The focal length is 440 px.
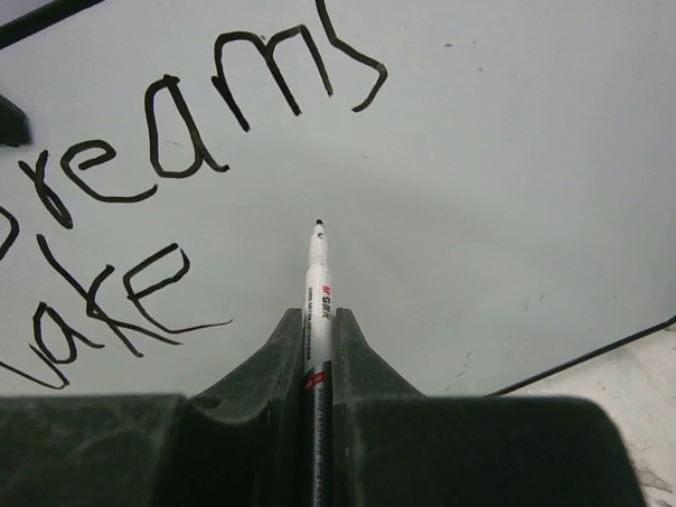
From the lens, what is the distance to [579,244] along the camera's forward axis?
25.3cm

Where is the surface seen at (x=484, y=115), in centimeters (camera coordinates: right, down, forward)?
(6.8, -6.4, 20.4)

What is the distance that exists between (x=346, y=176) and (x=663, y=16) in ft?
0.515

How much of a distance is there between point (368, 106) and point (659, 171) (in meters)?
0.170

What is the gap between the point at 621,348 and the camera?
0.316 metres

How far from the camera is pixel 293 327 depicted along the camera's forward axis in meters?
0.128

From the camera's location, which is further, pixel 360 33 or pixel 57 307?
pixel 57 307

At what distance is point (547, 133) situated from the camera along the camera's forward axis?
0.214 m

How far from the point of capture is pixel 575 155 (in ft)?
0.732

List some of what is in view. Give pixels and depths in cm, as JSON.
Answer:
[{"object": "white marker", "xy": [317, 293], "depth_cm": 14.8}, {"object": "blank board", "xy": [517, 159], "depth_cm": 21.8}]

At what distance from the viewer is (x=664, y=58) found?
0.672 feet

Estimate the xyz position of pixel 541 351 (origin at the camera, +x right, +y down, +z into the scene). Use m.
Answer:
(0.139, 0.067, 0.296)

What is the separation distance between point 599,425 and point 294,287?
203 millimetres

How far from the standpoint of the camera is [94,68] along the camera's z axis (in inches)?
6.64

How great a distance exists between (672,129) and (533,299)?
11.5 centimetres

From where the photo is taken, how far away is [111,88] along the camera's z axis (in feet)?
0.568

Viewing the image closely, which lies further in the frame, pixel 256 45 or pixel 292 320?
pixel 256 45

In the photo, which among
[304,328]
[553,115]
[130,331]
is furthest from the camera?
[130,331]
